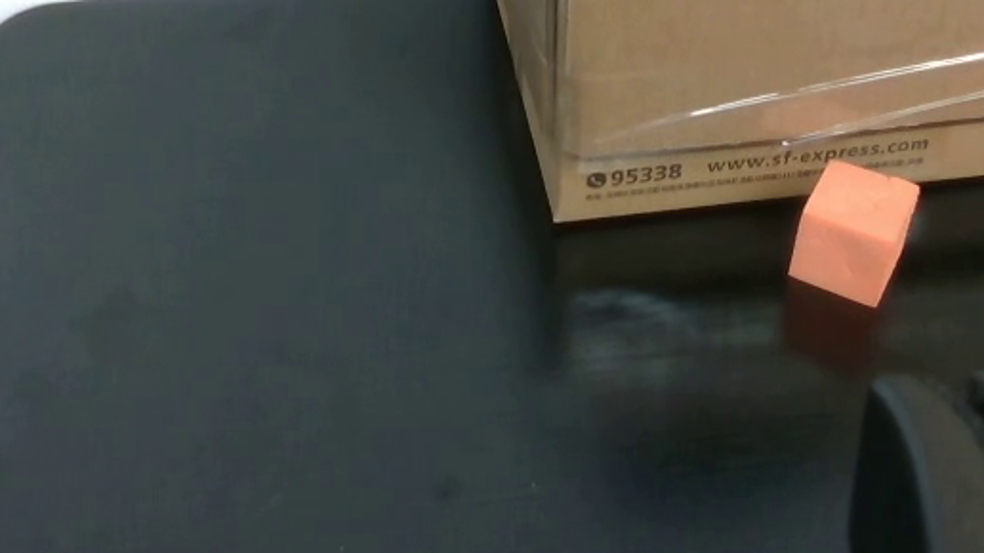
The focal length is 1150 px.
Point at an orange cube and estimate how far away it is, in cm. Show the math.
Location: (853, 235)
Edge pixels: (831, 293), (872, 170)
Span in pixels = sqrt((872 - 831)^2 + (293 - 170)^2) = 130 px
Actual span ≈ 5.2 cm
Distance from the camera = focal length * actual span / span in pixels = 1150 * 5.2 / 130 = 46.0 cm
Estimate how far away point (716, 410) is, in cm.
41.7
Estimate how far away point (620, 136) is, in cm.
45.9
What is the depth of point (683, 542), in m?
0.376
